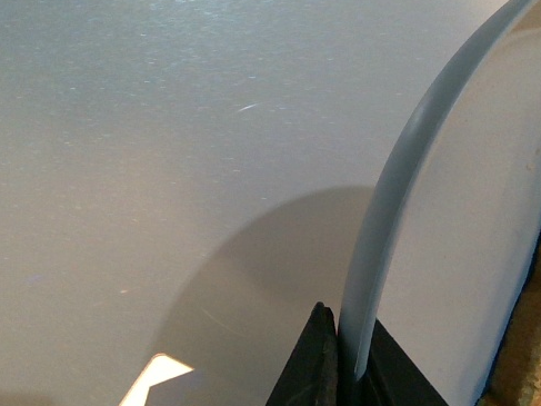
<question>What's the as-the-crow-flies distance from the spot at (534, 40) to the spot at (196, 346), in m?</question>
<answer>0.18 meters or so.</answer>
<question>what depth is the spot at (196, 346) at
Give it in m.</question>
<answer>The camera is 0.21 meters from the spot at (196, 346).</answer>
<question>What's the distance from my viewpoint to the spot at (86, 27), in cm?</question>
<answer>19 centimeters.</answer>
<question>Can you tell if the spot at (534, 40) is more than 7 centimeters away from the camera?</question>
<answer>yes</answer>
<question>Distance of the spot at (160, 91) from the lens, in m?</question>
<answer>It's 0.20 meters away.</answer>
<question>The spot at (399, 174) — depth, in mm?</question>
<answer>Looks like 80 millimeters.</answer>
